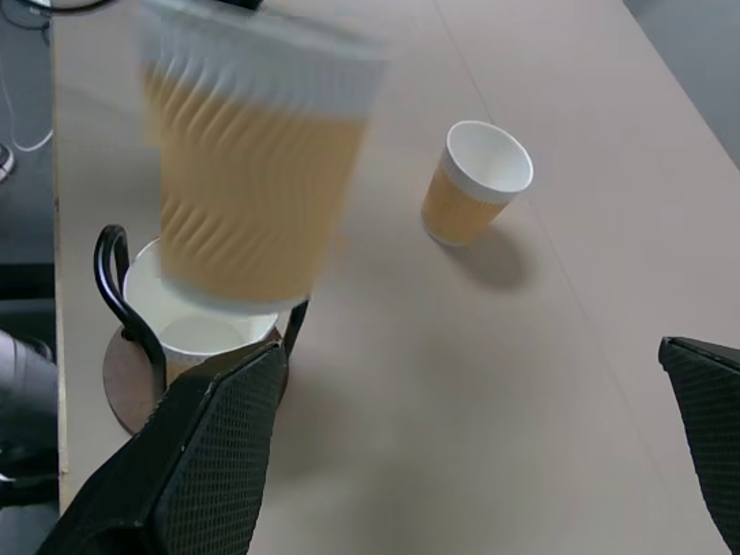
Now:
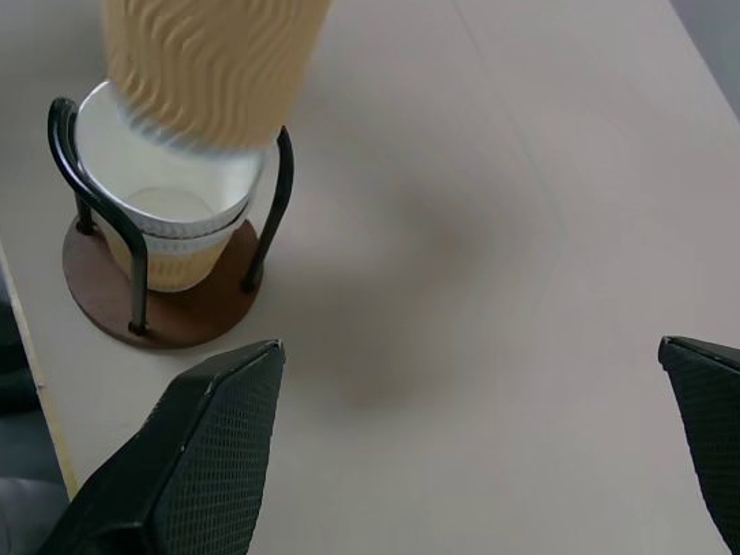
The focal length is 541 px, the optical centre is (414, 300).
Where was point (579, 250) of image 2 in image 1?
[638, 424]
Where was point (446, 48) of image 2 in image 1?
[509, 205]
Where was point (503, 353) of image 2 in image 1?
[542, 541]
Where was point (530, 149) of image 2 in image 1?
[590, 310]
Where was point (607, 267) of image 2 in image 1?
[669, 446]
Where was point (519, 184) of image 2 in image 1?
[575, 347]
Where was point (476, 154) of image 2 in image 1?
[531, 313]
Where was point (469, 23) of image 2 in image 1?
[535, 182]
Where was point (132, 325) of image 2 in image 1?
hidden
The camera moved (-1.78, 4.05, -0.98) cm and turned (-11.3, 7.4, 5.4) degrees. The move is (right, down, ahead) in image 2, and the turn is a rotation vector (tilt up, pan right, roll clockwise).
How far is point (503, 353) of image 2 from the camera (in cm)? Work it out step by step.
Match in image 1: (542, 541)
Lens distortion: small
With the camera's turn undone = (542, 541) rotated by (11.3, -7.4, -5.4) degrees = (480, 410)
Disparity in y = 410 - 353 = 57 px
Pixels from centre = 410 - 300 = 110 px
Depth = (focal length * move down - pixels from centre * move ahead) / disparity = (541 * 4.05 - 110 * (-0.98)) / 57 = (2191.05 - (-107.8)) / 57 = 2298.85 / 57 = 40.3 cm
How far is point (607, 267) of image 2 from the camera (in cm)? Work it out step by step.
Match in image 1: (669, 446)
Lens distortion: small
With the camera's turn undone = (669, 446) rotated by (11.3, -7.4, -5.4) degrees = (589, 312)
Disparity in y = 312 - 267 = 45 px
Pixels from centre = 312 - 300 = 12 px
Depth = (focal length * move down - pixels from centre * move ahead) / disparity = (541 * 4.05 - 12 * (-0.98)) / 45 = (2191.05 - (-11.76)) / 45 = 2202.81 / 45 = 49.0 cm
